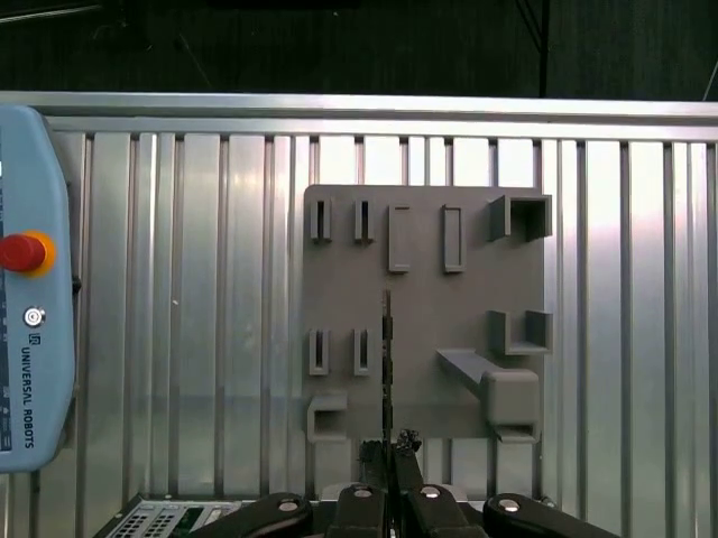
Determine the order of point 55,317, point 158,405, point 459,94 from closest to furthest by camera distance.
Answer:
point 55,317, point 158,405, point 459,94

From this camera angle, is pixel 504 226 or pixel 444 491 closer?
pixel 444 491

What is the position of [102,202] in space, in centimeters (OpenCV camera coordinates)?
(-22.2, -6.3, 38.4)

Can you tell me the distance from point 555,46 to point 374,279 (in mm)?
1184

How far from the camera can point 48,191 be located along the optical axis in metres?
0.348

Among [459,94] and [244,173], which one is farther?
[459,94]

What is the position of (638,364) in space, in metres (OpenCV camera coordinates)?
(0.248, 0.080, 0.389)

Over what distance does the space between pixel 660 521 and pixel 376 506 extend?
16.19 inches

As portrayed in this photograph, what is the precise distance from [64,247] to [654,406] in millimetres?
515

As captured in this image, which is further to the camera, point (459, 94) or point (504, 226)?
point (459, 94)

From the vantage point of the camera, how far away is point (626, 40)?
48.47 inches

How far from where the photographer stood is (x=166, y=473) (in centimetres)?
38.1

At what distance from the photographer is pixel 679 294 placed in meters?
0.392

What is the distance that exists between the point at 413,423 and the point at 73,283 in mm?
309

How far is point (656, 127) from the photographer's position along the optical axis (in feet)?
1.297

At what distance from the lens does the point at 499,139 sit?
0.393 m

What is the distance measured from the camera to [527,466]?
1.265 ft

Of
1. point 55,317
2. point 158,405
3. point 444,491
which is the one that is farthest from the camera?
point 158,405

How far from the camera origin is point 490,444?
1.269 ft

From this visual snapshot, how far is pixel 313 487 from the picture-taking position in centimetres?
38.4

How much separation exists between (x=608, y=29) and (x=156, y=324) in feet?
4.663

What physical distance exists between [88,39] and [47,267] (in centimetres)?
113.8

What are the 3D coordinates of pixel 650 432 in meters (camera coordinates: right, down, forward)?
(0.258, 0.139, 0.387)
